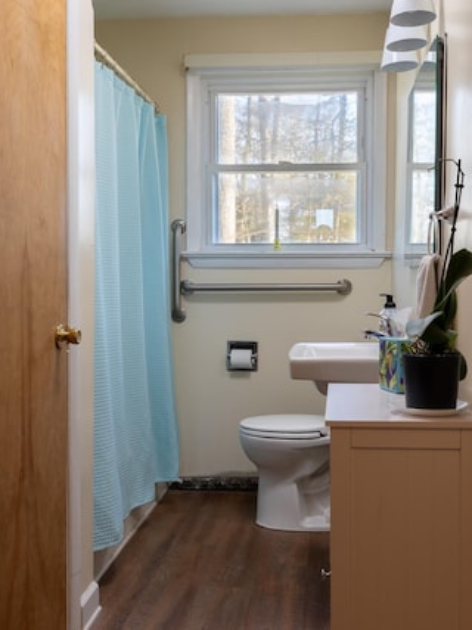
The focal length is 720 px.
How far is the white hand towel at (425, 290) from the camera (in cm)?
165.5
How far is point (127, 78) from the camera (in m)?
2.603
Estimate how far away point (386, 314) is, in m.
2.580
